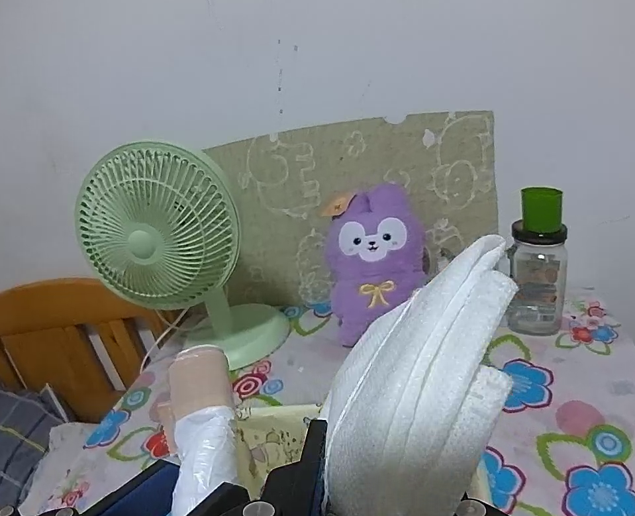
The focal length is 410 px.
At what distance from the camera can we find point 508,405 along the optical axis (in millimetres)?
364

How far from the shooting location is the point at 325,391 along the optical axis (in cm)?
45.5

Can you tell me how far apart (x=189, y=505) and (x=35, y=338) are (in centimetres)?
99.7

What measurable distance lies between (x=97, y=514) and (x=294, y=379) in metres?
0.404

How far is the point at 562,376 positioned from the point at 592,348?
0.075 m

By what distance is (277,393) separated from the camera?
1.540 feet

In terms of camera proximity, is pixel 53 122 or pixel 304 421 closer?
pixel 304 421

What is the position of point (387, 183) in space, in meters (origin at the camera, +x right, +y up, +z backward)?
(0.101, 0.112, -0.589)

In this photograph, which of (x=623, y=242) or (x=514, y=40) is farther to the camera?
(x=623, y=242)

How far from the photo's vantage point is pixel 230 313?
23.25 inches

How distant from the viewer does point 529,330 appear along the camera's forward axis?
468 mm

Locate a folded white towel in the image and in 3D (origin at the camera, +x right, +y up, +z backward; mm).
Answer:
(418, 400), at (18, -25, -68)

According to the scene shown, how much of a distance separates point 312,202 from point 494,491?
1.548 feet

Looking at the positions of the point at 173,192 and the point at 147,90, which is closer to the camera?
the point at 173,192

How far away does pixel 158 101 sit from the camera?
61.0 centimetres

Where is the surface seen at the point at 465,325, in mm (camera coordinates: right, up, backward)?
(27, -12, -70)

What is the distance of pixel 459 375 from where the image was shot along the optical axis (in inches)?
2.59

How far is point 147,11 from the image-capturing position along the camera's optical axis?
552 mm
